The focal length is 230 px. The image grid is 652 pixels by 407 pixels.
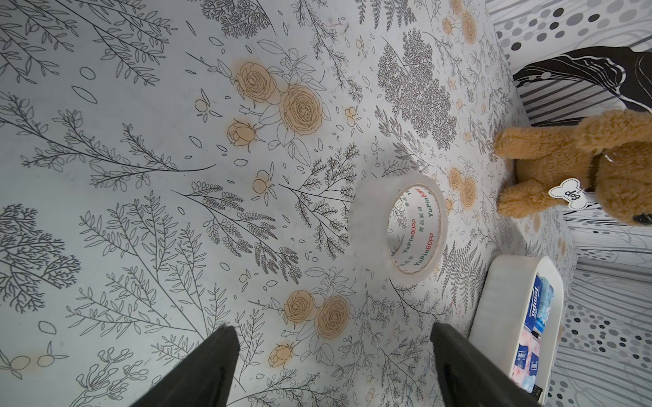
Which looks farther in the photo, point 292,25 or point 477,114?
point 477,114

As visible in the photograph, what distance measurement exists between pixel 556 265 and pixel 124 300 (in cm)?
84.1

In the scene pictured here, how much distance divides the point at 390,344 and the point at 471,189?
240 millimetres

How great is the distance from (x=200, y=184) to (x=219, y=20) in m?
0.109

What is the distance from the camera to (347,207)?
0.744 feet

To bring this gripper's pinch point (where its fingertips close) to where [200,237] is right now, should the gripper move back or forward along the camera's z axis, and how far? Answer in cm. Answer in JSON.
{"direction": "forward", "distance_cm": 6.5}

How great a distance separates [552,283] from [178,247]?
0.546m

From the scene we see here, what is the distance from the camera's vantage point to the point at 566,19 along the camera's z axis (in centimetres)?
33.4

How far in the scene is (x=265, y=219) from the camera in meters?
0.184

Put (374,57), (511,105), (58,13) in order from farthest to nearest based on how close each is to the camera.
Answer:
(511,105) → (374,57) → (58,13)

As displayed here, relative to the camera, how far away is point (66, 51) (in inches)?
4.84

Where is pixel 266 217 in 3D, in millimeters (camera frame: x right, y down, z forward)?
(-51, 10, 184)

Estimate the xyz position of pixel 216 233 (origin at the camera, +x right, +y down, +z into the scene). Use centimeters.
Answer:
(-8.2, 2.0, 16.6)

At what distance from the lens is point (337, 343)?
226 mm

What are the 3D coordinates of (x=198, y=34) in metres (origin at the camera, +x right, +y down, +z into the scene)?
(-0.088, -0.107, 0.154)

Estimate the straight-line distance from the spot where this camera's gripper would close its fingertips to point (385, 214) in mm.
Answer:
117

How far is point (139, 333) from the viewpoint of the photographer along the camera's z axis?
0.144m

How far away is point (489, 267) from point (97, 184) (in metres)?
0.494

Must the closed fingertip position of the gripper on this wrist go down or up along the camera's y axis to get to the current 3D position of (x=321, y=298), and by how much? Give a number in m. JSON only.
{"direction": "down", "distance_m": 0.032}

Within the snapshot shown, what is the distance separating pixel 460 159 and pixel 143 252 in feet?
1.206

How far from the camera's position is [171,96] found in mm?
148

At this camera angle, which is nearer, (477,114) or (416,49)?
(416,49)

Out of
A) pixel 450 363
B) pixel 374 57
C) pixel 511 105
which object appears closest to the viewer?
pixel 450 363

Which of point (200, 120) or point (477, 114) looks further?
point (477, 114)

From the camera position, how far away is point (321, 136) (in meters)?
0.208

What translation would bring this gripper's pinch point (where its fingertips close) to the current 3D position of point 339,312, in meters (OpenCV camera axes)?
(0.009, 0.049, 0.131)

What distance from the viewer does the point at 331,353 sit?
224 millimetres
